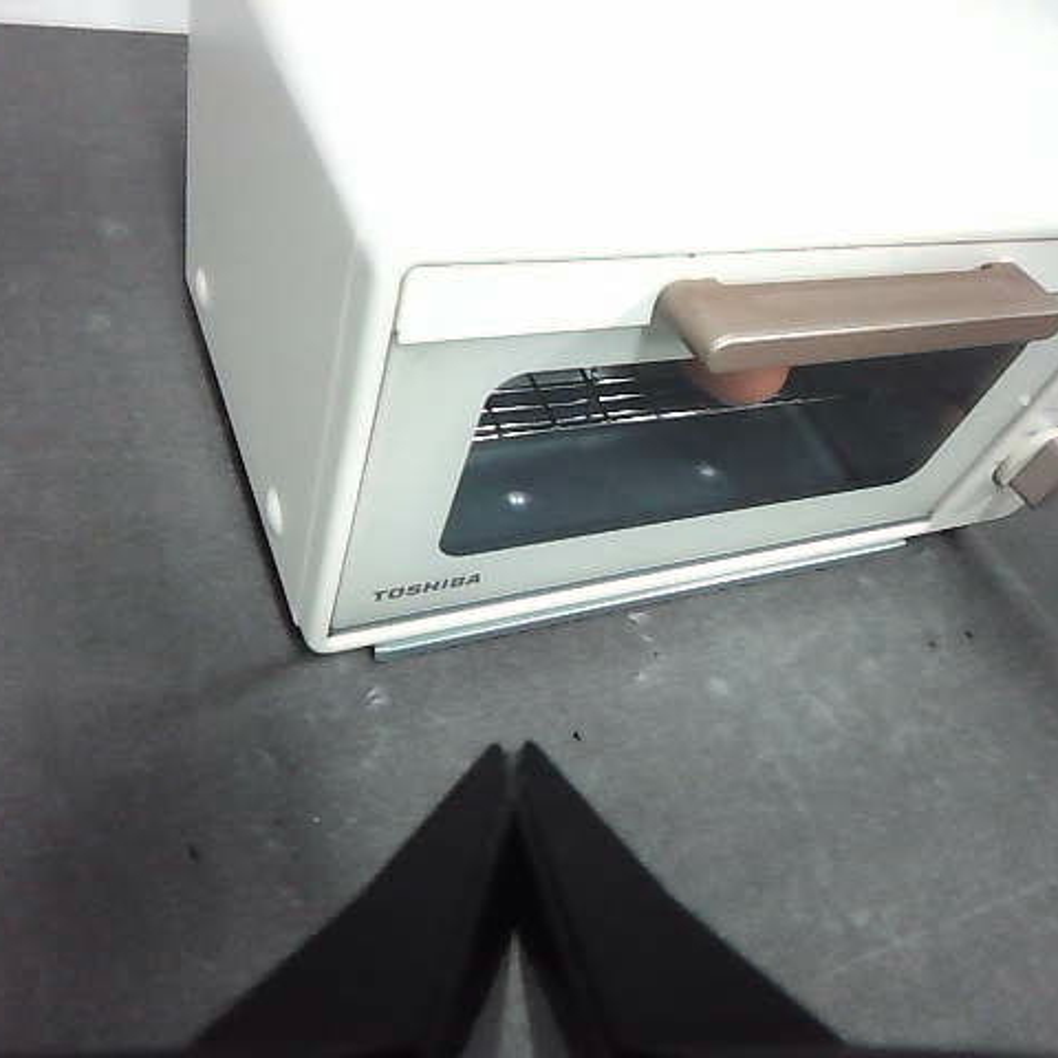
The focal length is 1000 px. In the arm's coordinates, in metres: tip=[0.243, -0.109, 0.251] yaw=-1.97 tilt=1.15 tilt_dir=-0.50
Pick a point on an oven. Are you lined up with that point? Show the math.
Oven: pixel (677, 135)
Spot straight below the gripper: below the image
Offset right in the image ≈ 0.049 m
Offset up in the image ≈ 0.215 m
Image right, in the arm's axes = (cos(yaw), sin(yaw)) = (cos(-1.97), sin(-1.97)) = (-0.389, -0.921)
Image up, in the arm's axes = (-sin(yaw), cos(yaw)) = (0.921, -0.389)
Move = offset right × image right + offset up × image up = 0.049 × (-0.389, -0.921) + 0.215 × (0.921, -0.389) = (0.179, -0.129) m
New position = tip + move = (0.243, -0.109) + (0.179, -0.129) = (0.422, -0.238) m
Length of the move = √(0.179² + (-0.129)²) = 0.221 m
Lined up (within 0.02 m)? 0.221 ≥ 0.02, so no
